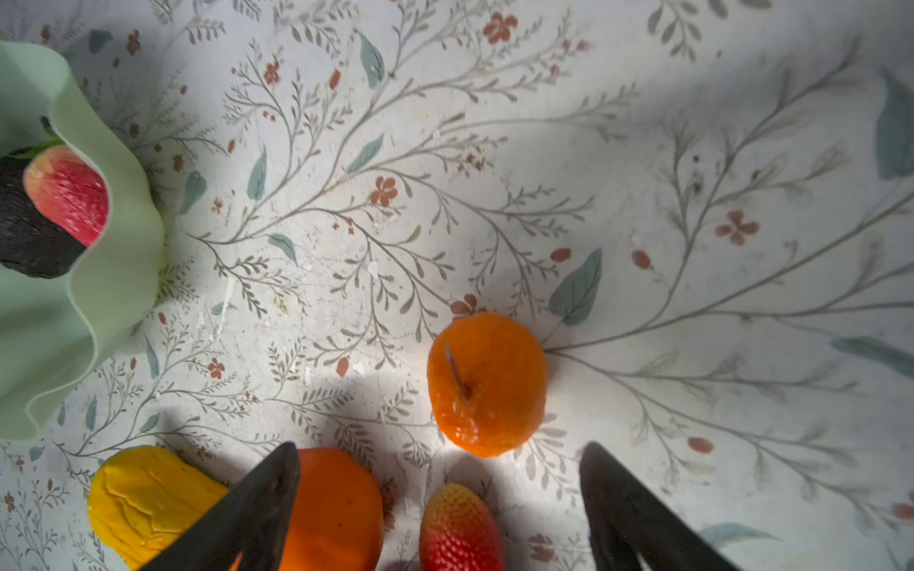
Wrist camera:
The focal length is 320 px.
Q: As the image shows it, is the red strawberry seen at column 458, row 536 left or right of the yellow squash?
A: Right
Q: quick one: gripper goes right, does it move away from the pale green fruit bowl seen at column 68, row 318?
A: Yes
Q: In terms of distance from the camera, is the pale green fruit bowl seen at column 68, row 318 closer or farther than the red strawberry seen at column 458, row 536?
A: Farther
